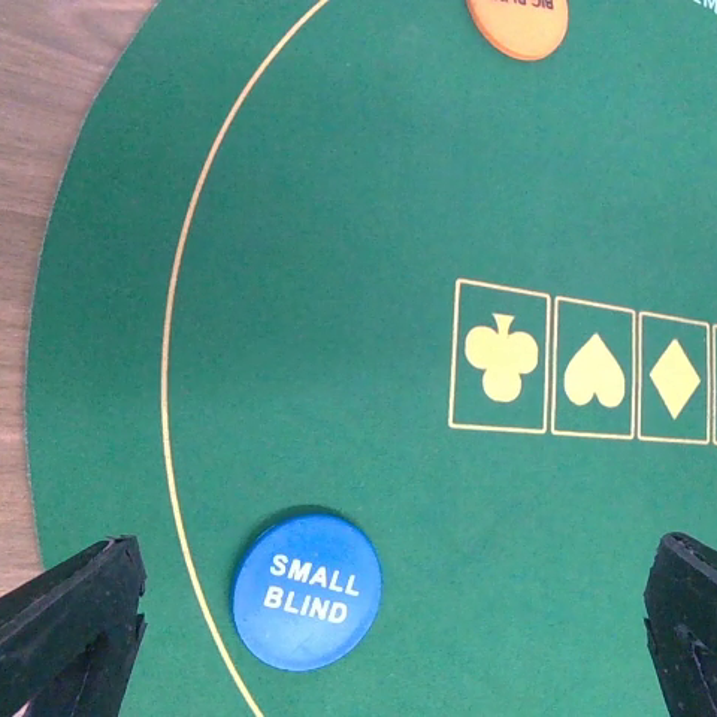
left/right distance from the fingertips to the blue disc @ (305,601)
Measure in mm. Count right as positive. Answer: -27
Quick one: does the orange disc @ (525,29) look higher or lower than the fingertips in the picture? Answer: Higher.
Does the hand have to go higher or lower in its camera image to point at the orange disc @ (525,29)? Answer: up
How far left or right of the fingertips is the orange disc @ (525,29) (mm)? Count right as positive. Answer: 55
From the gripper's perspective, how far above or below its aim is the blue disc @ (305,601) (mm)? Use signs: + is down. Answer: 74
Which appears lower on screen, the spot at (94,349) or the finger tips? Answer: The finger tips.
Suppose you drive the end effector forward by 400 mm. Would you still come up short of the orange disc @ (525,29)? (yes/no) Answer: No.
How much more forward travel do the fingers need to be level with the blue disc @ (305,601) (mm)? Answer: 62
